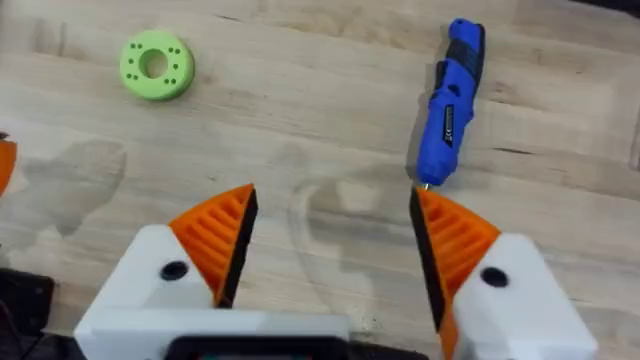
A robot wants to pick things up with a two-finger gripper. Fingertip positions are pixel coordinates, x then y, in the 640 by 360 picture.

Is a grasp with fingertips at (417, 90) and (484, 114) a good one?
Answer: Yes

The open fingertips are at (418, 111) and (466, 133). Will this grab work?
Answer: Yes

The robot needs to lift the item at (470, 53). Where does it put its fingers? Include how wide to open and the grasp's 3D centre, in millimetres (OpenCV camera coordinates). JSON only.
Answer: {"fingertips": [[418, 99], [478, 112]], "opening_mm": 76, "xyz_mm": [156, -87, 458]}

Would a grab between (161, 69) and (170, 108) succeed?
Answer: Yes

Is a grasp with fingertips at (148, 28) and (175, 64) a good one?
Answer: No

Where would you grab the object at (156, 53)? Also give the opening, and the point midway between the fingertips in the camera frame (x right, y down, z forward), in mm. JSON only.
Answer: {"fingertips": [[138, 103], [159, 70]], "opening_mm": 51, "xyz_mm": [-229, -116, 477]}

